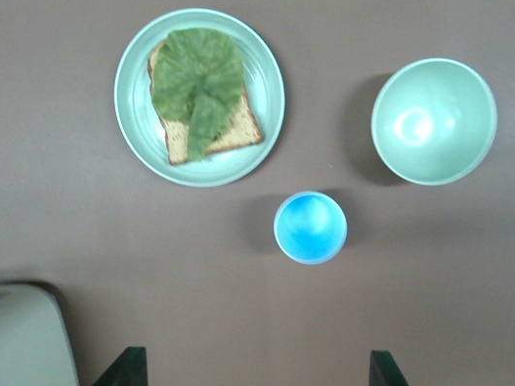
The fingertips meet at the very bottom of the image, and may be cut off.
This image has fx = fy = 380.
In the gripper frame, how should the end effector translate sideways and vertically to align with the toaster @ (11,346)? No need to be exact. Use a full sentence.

The gripper should go 28 cm to the left and 9 cm down.

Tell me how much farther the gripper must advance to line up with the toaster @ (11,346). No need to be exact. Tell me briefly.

Around 24 cm forward.

